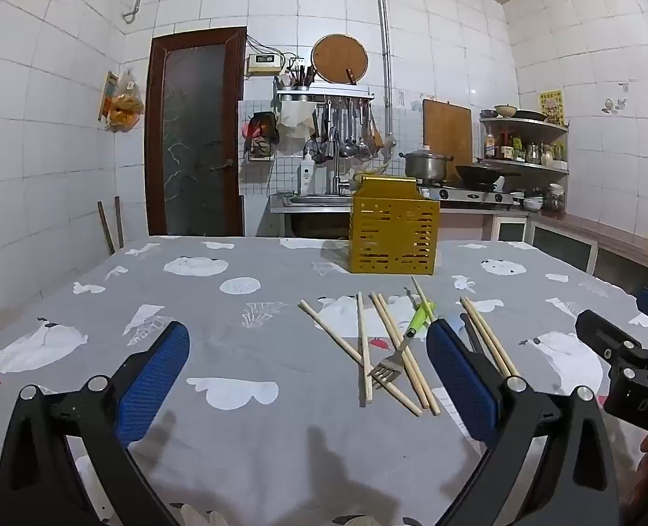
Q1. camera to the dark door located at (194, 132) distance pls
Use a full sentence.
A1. The z-distance from the camera to the dark door located at (194, 132) is 151 centimeters.

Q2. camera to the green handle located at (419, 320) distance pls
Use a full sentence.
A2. The z-distance from the camera to the green handle located at (419, 320) is 32 centimeters.

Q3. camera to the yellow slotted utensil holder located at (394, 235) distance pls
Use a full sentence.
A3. The z-distance from the camera to the yellow slotted utensil holder located at (394, 235) is 47 centimeters.

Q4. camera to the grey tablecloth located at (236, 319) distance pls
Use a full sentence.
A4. The z-distance from the camera to the grey tablecloth located at (236, 319) is 33 centimeters.

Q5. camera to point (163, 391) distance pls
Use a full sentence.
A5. The z-distance from the camera to point (163, 391) is 8 centimeters.

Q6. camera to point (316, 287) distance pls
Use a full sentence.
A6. The z-distance from the camera to point (316, 287) is 43 centimeters.

